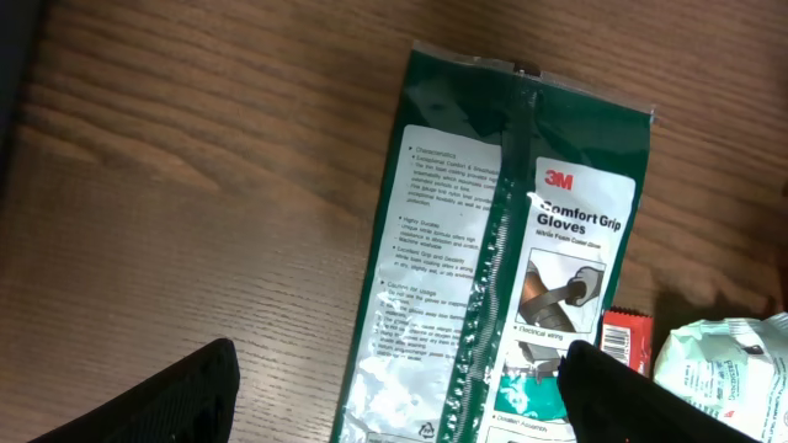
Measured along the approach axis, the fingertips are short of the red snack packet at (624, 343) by 0.095 m.
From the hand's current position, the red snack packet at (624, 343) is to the right.
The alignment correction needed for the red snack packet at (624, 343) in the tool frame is 0.125 m right and 0.085 m down.
